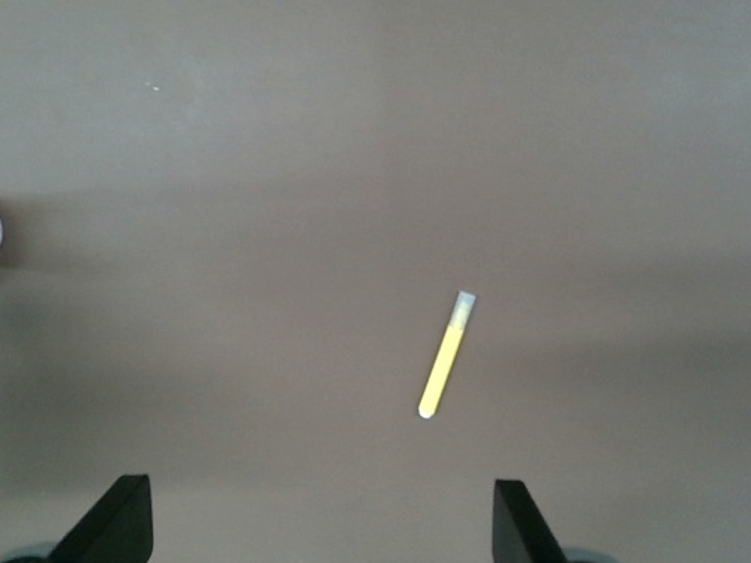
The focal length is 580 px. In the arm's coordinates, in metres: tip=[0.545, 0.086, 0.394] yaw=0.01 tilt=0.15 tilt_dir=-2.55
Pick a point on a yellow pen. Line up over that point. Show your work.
Yellow pen: pixel (463, 301)
Where the gripper would land: (403, 261)
Offset right in the picture ≈ 0.058 m
Offset up in the picture ≈ -0.039 m
Picture right, in the arm's axes = (cos(yaw), sin(yaw)) = (cos(0.01), sin(0.01)) = (1.000, 0.010)
Picture up, in the arm's axes = (-sin(yaw), cos(yaw)) = (-0.010, 1.000)
Move = offset right · picture right + offset up · picture up = 0.058 · (1.000, 0.010) + (-0.039) · (-0.010, 1.000) = (0.058, -0.038) m
Goal = tip + move = (0.545, 0.086) + (0.058, -0.038) = (0.603, 0.048) m
Length of the move = √(0.058² + (-0.038)²) = 0.069 m
Already lined up (within 0.02 m)? 0.069 ≥ 0.02, so no
